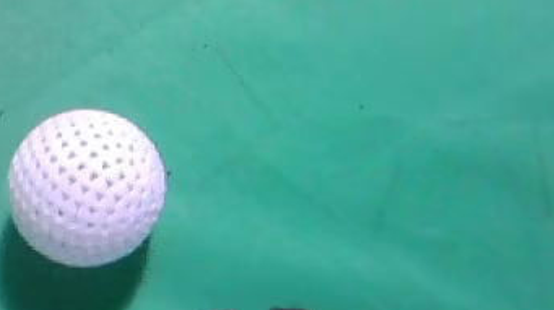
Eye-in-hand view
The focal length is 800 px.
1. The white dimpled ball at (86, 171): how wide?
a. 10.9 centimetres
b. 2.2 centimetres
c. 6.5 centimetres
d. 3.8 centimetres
d. 3.8 centimetres
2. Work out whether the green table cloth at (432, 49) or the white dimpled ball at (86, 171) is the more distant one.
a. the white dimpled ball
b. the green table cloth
b. the green table cloth
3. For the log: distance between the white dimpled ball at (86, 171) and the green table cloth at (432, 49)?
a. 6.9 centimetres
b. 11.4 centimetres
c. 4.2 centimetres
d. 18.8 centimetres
b. 11.4 centimetres
